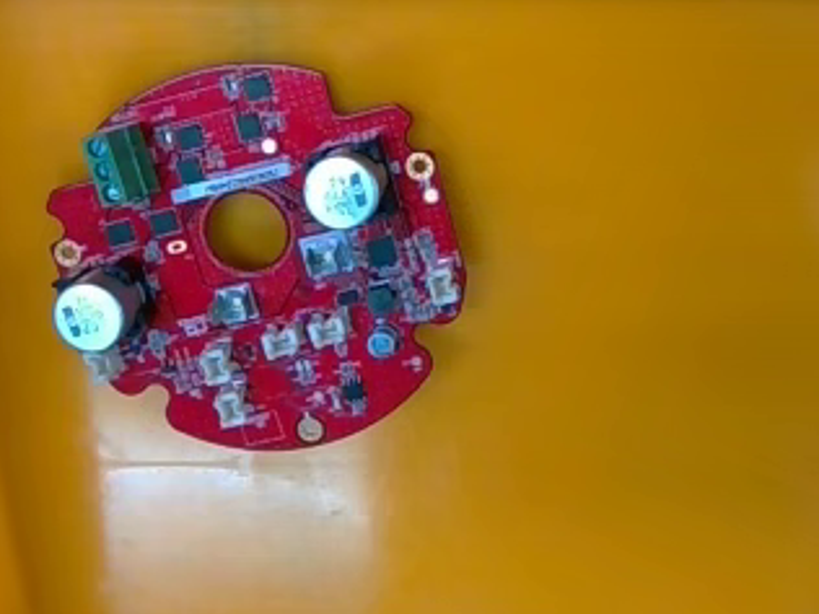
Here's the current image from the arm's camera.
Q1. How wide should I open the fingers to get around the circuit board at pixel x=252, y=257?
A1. 92 millimeters

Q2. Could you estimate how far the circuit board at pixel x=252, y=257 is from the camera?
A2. 234 millimeters

